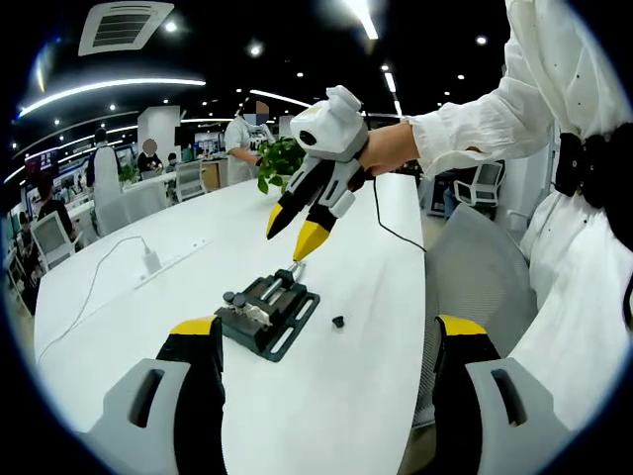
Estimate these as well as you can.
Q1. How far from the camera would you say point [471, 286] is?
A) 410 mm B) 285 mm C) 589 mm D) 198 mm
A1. B

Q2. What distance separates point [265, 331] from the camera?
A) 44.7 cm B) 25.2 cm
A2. B

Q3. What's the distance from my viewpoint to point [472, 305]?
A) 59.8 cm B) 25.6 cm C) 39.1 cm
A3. B

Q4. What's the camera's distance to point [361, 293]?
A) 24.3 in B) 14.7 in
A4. B

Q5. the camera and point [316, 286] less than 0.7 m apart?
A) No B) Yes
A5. B

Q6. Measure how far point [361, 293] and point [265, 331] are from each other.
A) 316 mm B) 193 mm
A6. B

